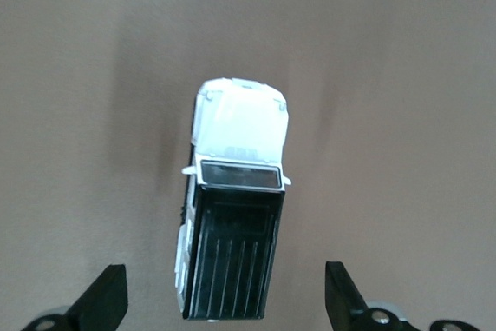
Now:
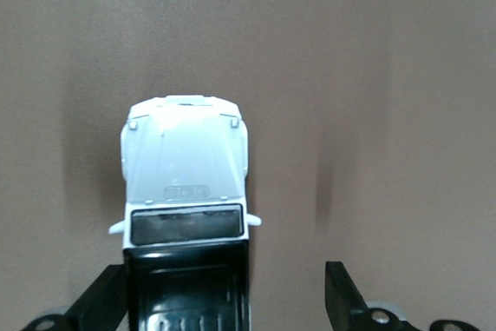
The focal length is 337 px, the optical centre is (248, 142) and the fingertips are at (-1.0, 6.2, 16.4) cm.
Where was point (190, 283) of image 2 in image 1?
[240, 215]
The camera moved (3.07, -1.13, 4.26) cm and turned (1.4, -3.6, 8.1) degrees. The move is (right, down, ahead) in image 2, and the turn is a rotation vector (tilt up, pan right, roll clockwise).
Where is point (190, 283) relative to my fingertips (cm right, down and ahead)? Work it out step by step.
Match in image 1: (240, 215)
Lens distortion: small
With the camera's turn undone = (240, 215) rotated by (-1.4, 3.6, -8.1) degrees = (272, 223)
Shift in x = 272 - 190 = 82 px
Pixels from centre = 272 - 248 = 24 px
Depth = (focal length × move right - pixels from centre × move ahead) / shift = (337 × 3.07 - 24 × 4.26) / 82 = (1034.59 - 102.24) / 82 = 932.35 / 82 = 11.4 cm
Right of the camera = (x - centre x) × depth / focal length = (190 - 248) × 11.4 / 337 = -2.0 cm
Down from the camera = (y - centre y) × depth / focal length = (283 - 142) × 11.4 / 337 = 4.8 cm
From the fingertips = (right, down, depth) - fingertips = (-2.0, 4.8, 11.4) - (-1.0, 6.2, 16.4) = (-1.0, -1.4, -5.0) cm
Between the fingers? no
